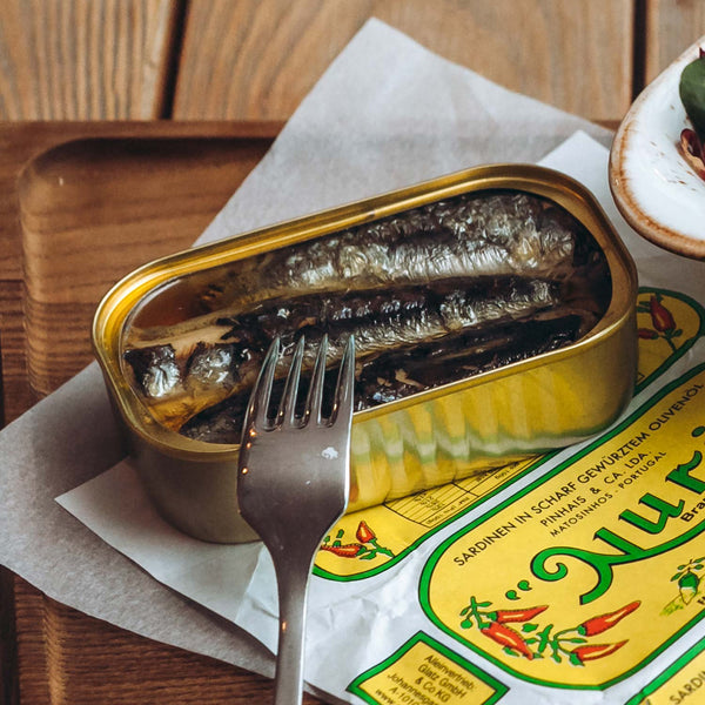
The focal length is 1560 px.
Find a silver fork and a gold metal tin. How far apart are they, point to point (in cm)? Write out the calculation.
Silver fork: pixel (294, 491), depth ≈ 27.8 cm
Gold metal tin: pixel (403, 423), depth ≈ 28.9 cm
Offset across the image ≈ 2.3 cm
Depth offset = 28.9 − 27.8 = 1.1 cm
Total distance = √(offset across the image² + depth offset²) = √(2.3² + 1.1²) = 2.5 cm
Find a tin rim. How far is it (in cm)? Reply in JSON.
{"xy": [327, 225], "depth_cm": 32.5}
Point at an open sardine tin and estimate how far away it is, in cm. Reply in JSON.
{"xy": [422, 320], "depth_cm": 30.6}
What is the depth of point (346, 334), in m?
0.305
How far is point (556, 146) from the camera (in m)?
0.374
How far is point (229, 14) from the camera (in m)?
0.421
